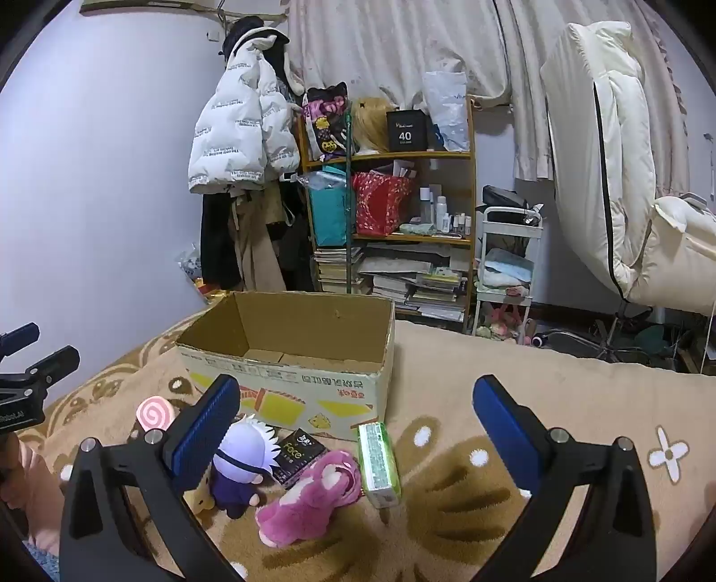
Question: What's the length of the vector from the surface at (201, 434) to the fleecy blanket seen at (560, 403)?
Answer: Roughly 39.5 cm

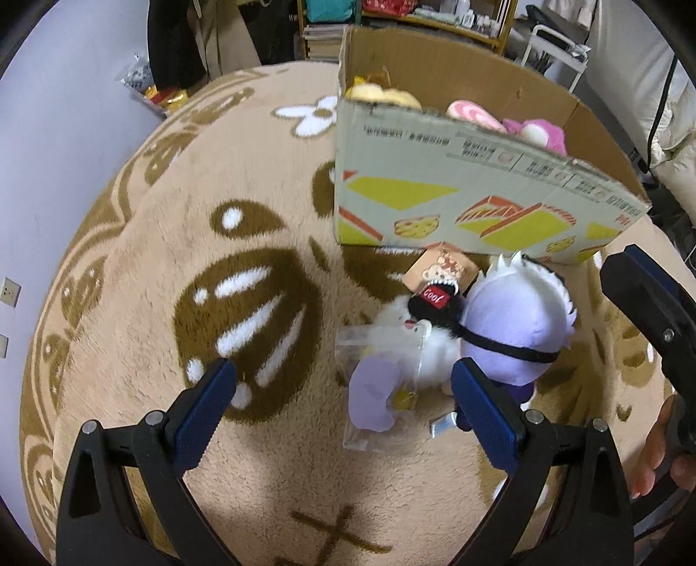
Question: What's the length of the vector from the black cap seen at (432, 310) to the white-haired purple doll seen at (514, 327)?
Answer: Roughly 4.7 cm

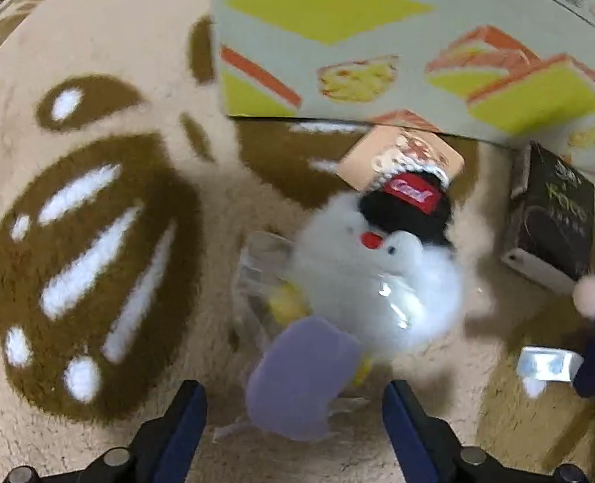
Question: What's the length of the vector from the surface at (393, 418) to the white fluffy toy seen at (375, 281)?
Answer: Roughly 4.2 cm

